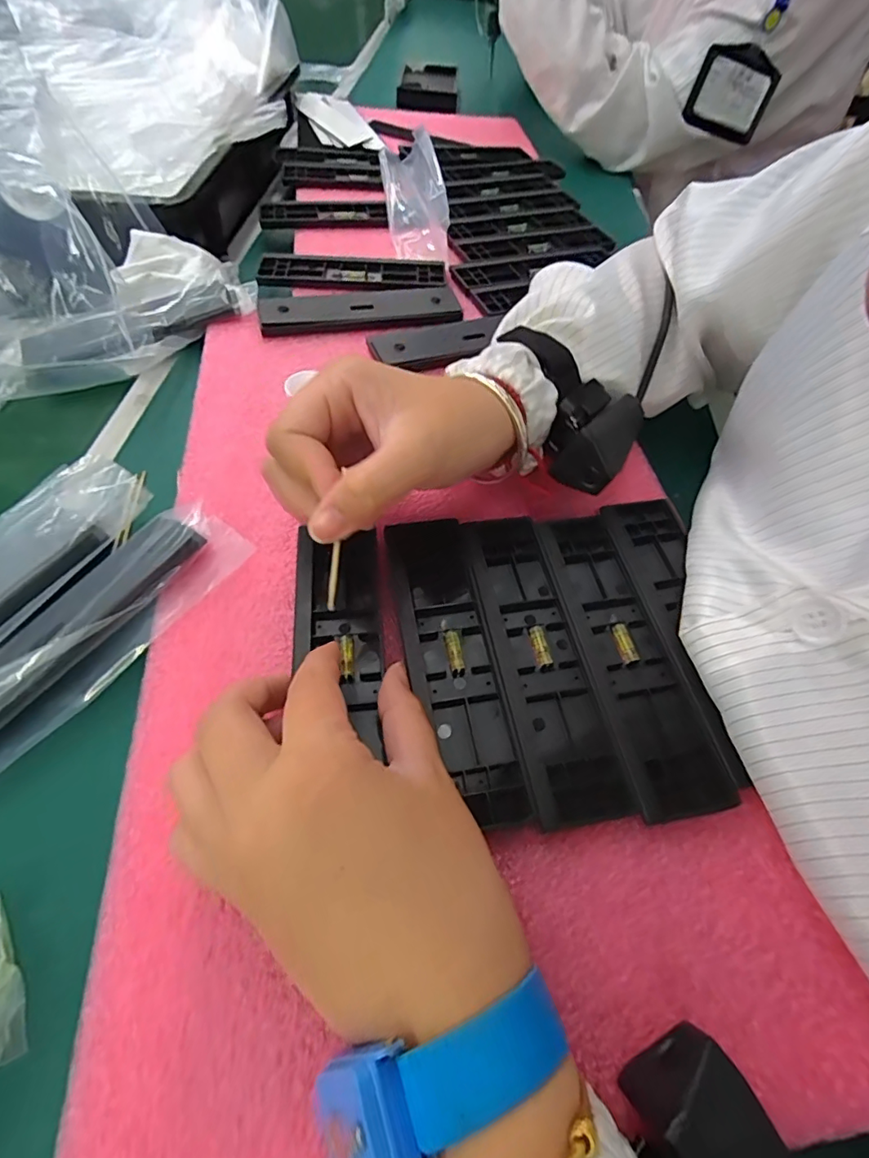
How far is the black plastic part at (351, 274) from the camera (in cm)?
43.7
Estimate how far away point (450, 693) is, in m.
0.244
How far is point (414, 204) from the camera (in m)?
0.486
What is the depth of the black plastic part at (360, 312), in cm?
40.8
